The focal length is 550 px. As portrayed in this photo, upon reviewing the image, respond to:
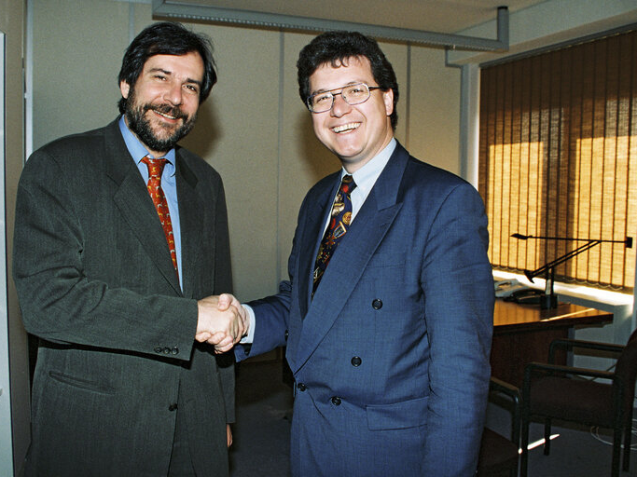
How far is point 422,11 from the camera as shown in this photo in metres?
5.11

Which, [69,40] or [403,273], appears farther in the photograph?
[69,40]

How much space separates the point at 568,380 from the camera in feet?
11.0

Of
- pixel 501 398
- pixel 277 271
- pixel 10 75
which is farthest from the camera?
pixel 277 271

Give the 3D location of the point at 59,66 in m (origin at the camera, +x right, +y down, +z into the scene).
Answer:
(-2.20, -1.46, 4.68)

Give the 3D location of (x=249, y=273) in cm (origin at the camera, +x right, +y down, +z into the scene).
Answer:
(-68, 35, 543)

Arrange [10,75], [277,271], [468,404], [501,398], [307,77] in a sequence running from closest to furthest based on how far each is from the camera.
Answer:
[468,404]
[307,77]
[10,75]
[501,398]
[277,271]

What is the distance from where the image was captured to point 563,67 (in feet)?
16.5

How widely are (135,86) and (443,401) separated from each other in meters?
1.42

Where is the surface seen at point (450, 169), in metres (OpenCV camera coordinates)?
(1.52, -0.80, 6.33)

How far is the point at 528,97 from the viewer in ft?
17.7

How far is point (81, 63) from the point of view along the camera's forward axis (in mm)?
4737

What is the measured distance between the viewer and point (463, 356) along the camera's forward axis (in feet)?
4.40

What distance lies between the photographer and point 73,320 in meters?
1.55

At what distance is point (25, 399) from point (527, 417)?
3.01m

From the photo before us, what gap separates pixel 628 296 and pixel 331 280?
4.12 meters

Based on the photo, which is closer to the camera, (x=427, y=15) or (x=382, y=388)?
(x=382, y=388)

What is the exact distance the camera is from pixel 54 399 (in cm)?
163

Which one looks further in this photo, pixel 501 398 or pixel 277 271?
pixel 277 271

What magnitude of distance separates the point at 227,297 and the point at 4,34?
2.20 m

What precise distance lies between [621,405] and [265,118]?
153 inches

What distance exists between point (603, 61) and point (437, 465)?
4483 millimetres

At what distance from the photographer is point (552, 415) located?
3.00m
